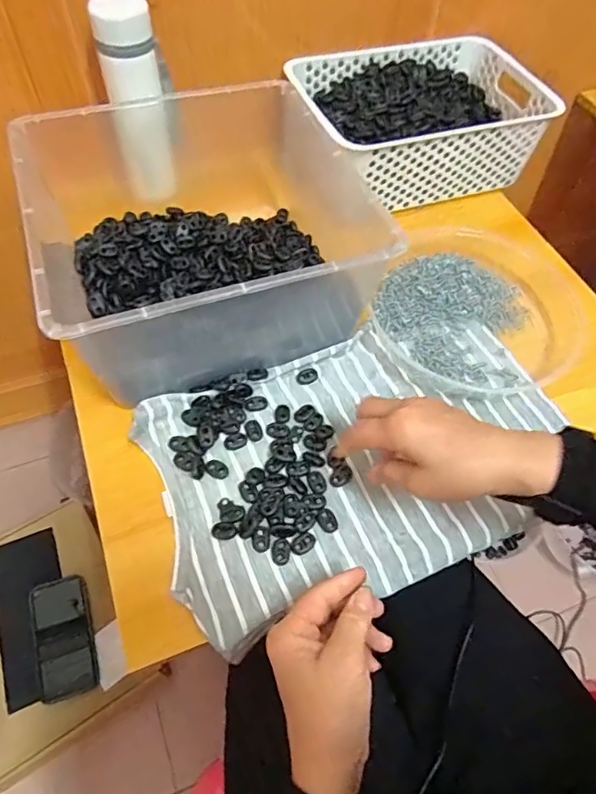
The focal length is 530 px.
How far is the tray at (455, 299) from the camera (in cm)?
59.2
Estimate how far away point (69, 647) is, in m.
0.80
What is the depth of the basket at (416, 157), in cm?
70.2
